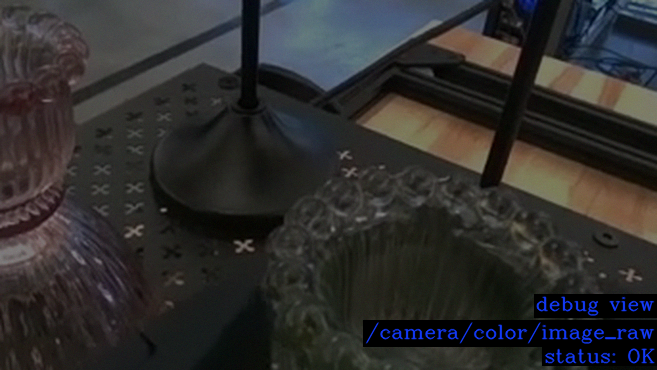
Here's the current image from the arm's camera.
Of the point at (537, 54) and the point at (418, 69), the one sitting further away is the point at (418, 69).
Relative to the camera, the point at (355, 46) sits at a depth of 273.4 cm.
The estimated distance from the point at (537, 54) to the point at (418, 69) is 43.9 cm.
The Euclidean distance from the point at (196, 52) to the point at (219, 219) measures 247.8 cm.
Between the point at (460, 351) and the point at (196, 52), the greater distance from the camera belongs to the point at (196, 52).
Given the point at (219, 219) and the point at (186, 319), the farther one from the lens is the point at (219, 219).
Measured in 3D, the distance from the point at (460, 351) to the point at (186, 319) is 3.8 cm.
